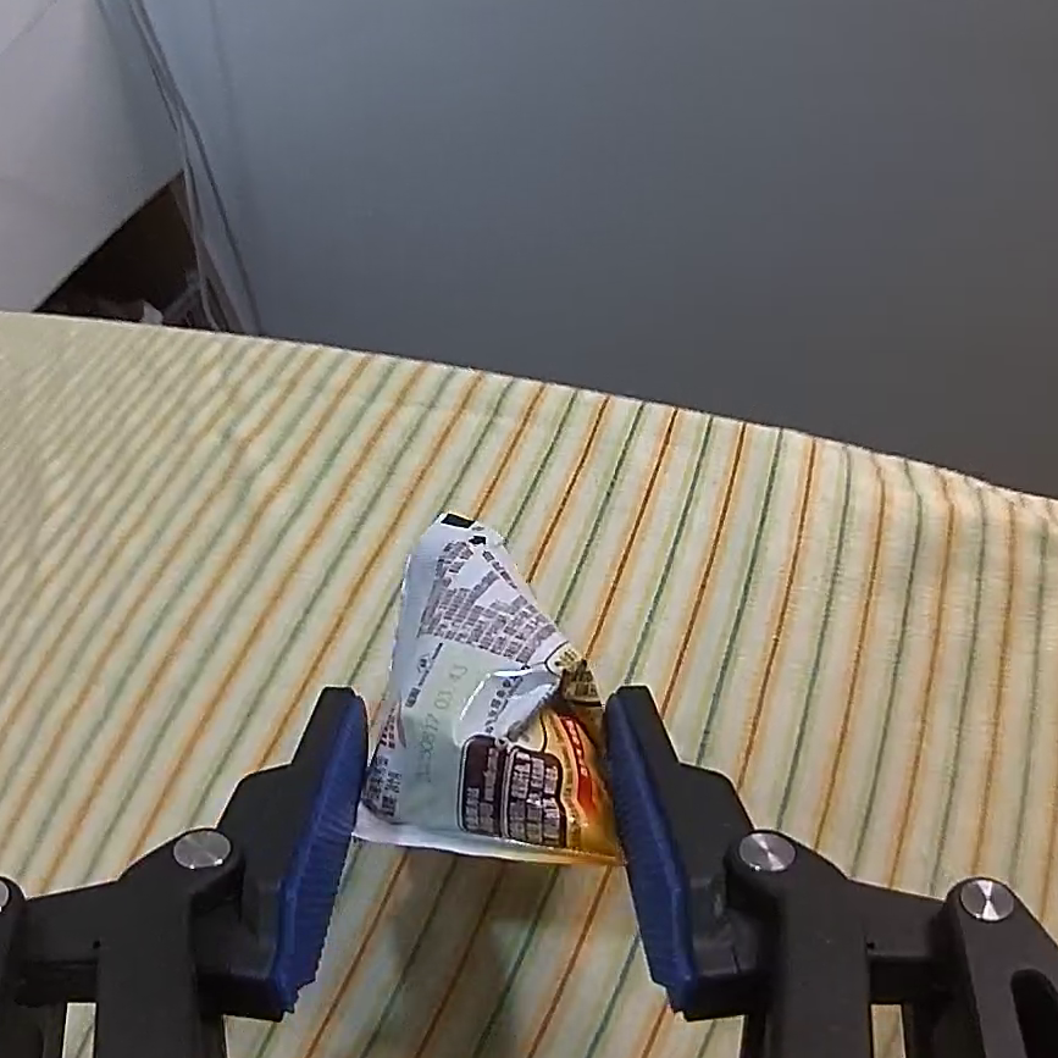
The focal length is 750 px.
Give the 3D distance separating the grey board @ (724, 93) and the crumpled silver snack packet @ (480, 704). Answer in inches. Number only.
18.1
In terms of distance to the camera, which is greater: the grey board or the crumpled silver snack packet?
grey board
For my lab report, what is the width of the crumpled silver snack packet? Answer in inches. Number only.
1.3
